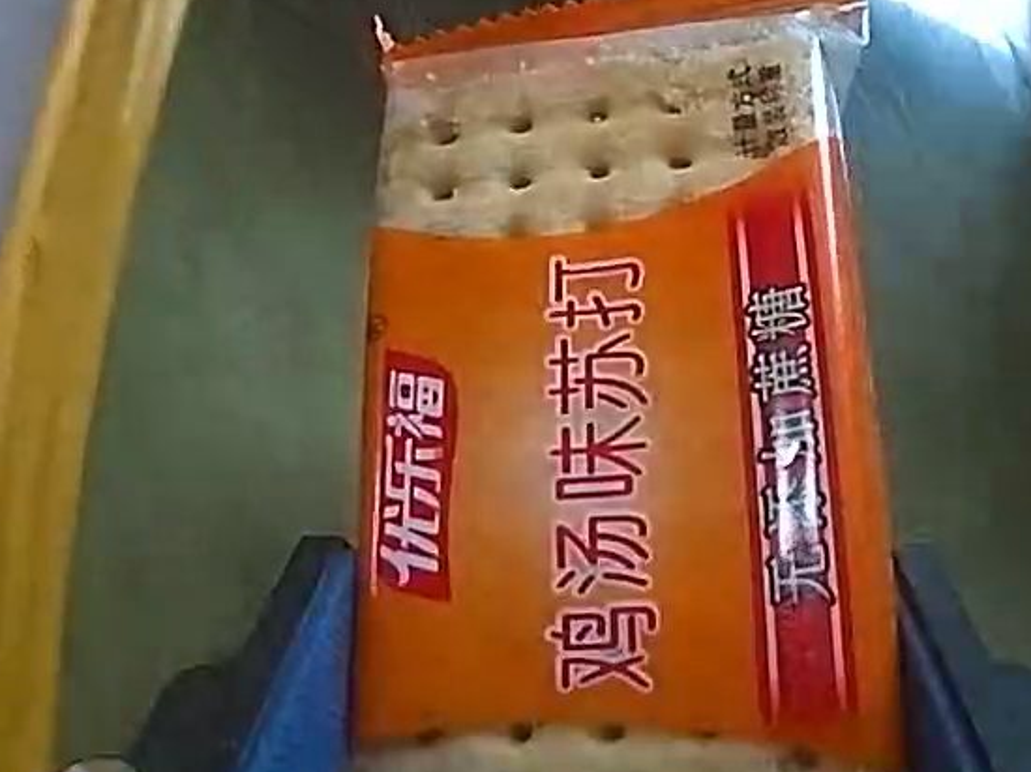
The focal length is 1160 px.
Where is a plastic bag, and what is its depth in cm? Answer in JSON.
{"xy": [625, 701], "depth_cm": 10.4}
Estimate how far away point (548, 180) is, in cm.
13.2
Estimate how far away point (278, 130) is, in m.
0.191
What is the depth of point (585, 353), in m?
0.120
